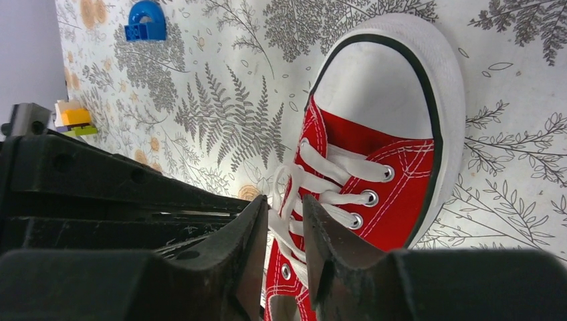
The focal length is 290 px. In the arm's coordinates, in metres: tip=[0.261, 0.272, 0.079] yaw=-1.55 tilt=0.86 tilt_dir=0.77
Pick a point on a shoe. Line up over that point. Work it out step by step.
Shoe: at (376, 164)
Spot straight below the gripper: (307, 187)
Gap right in the image ~ 0.036 m
Gap up in the image ~ 0.018 m
Image right, in the arm's axes = (cos(yaw), sin(yaw)) = (cos(-1.55), sin(-1.55)) = (0.021, -1.000)
Image up, in the arm's axes = (-sin(yaw), cos(yaw)) = (1.000, 0.021)
Move = gap right * image right + gap up * image up = 0.036 * (0.021, -1.000) + 0.018 * (1.000, 0.021) = (0.019, -0.036) m
Goal = tip + move = (0.261, 0.272) + (0.019, -0.036) = (0.280, 0.236) m
Distance to move = sqrt(0.019**2 + (-0.036)**2) = 0.041 m
Lined up before moving (within 0.02 m)? 0.041 >= 0.02, so no
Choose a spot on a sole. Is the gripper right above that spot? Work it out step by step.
Sole: at (398, 30)
Spot straight below the gripper: (307, 187)
Gap right in the image ~ 0.040 m
Gap up in the image ~ 0.080 m
Image right, in the arm's axes = (cos(yaw), sin(yaw)) = (cos(-1.55), sin(-1.55)) = (0.021, -1.000)
Image up, in the arm's axes = (-sin(yaw), cos(yaw)) = (1.000, 0.021)
Move = gap right * image right + gap up * image up = 0.040 * (0.021, -1.000) + 0.080 * (1.000, 0.021) = (0.081, -0.038) m
Goal = tip + move = (0.261, 0.272) + (0.081, -0.038) = (0.342, 0.234) m
Distance to move = sqrt(0.081**2 + (-0.038)**2) = 0.089 m
Lined up (within 0.02 m)? 0.089 >= 0.02, so no
